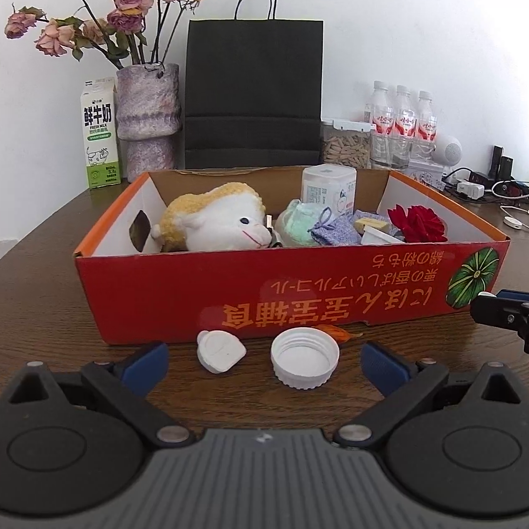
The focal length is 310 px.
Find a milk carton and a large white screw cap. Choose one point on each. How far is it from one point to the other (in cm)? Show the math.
Milk carton: at (100, 134), depth ~ 51.9 cm
Large white screw cap: at (306, 363), depth ~ 17.7 cm
Offset in the image plane ~ 47.9 cm
Depth offset = 51.9 - 17.7 = 34.2 cm
Total distance = sqrt(offset in the image plane**2 + depth offset**2) = sqrt(47.9**2 + 34.2**2) = 58.9 cm
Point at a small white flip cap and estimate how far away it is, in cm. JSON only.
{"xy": [220, 351], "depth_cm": 18.3}
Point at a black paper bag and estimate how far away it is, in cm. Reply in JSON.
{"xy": [252, 91], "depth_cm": 49.8}
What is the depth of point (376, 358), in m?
0.12
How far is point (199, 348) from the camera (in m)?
0.18
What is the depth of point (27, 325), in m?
0.20
